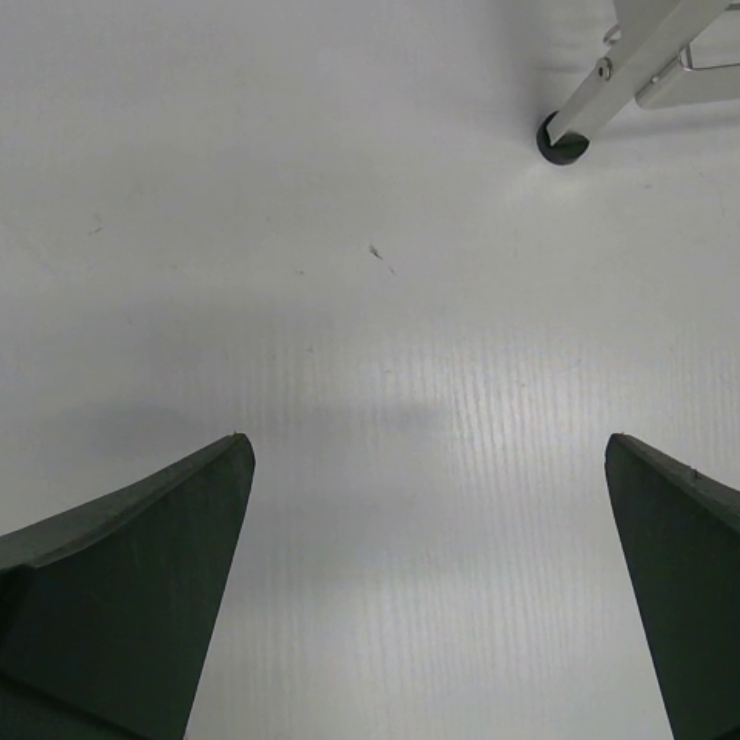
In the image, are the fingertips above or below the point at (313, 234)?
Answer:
below
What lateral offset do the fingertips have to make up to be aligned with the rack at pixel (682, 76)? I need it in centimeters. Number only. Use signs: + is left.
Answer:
-8.9
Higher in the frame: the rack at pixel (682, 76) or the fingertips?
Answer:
the rack at pixel (682, 76)
